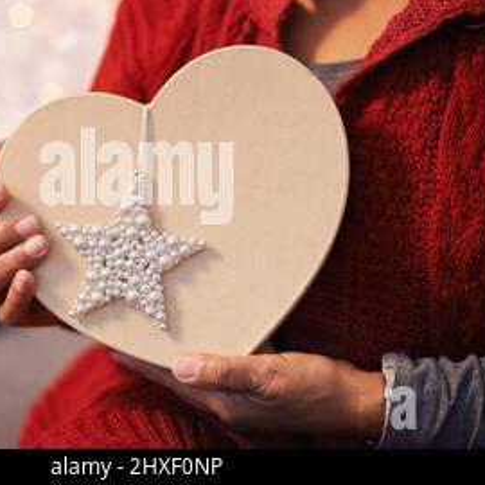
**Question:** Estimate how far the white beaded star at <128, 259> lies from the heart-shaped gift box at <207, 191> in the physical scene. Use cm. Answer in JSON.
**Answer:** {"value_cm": 8.2}

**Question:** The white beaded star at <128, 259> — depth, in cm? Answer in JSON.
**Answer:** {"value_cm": 103.1}

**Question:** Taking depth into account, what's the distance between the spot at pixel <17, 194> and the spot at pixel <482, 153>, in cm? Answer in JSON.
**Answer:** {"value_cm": 36.7}

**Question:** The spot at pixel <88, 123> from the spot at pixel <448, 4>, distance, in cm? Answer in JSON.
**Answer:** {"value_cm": 29.5}

